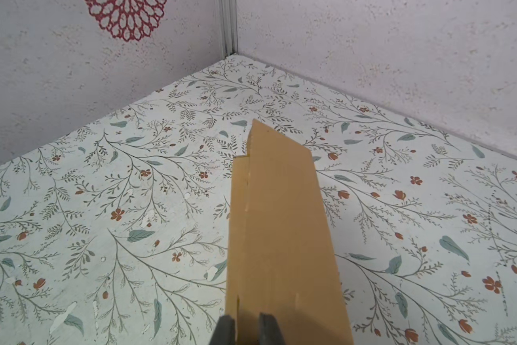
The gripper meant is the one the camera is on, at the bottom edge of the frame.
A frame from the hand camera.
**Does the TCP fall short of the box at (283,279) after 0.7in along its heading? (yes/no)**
Yes

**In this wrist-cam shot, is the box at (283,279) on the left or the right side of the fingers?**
Easy: right.

